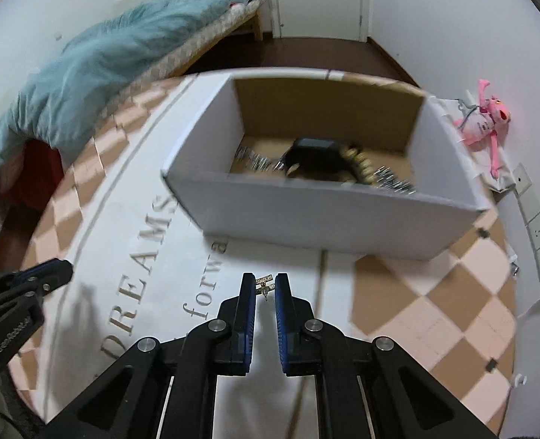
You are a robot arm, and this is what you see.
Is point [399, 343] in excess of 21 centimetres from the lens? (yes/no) No.
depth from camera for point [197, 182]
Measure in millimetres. 112 millimetres.
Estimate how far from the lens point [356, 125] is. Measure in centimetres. 19.0 centimetres.
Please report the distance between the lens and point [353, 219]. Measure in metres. 0.116 metres.
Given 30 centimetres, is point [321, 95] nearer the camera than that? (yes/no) Yes.
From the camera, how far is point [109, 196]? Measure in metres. 0.206 metres.
